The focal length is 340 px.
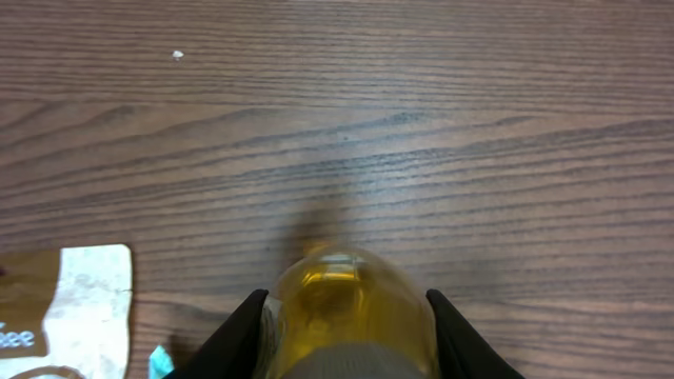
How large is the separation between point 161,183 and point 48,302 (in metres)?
0.09

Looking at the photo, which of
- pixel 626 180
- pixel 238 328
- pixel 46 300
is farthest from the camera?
pixel 626 180

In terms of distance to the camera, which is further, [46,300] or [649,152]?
[649,152]

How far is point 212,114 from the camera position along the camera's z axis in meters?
0.22

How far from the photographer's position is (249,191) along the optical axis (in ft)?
0.71

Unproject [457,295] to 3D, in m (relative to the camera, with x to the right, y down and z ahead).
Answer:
(0.076, 0.067, 0.217)

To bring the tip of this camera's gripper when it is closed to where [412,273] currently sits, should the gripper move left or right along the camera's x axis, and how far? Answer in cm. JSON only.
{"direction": "right", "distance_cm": 4.8}

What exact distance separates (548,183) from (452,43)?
0.11 meters

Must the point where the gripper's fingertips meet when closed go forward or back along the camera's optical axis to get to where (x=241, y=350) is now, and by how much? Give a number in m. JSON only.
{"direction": "back", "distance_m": 0.027}

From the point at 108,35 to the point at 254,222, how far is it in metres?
0.16

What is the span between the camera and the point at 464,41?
8.85 inches

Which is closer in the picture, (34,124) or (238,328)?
(238,328)

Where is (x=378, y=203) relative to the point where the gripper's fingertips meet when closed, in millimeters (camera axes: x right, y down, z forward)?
(27, -25, 123)

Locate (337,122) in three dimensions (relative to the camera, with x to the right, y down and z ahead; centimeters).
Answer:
(0.0, -4.4, 22.1)

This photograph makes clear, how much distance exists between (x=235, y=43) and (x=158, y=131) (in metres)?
0.07

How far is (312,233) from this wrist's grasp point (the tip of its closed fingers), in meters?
0.12

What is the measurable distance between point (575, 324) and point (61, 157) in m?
0.35

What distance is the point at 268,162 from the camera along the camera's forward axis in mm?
219

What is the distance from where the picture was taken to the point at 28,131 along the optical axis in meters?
0.22

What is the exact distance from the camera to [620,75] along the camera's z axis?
22.5cm

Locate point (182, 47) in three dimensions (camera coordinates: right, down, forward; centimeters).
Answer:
(-10.1, -9.3, 22.2)

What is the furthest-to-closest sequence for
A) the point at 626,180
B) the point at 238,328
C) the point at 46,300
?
the point at 626,180
the point at 46,300
the point at 238,328

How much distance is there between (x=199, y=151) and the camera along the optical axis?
0.22m

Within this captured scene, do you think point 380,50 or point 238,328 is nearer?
point 238,328

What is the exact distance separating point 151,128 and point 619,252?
31.3 centimetres

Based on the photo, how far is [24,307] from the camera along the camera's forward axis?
0.20m

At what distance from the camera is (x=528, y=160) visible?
0.22m
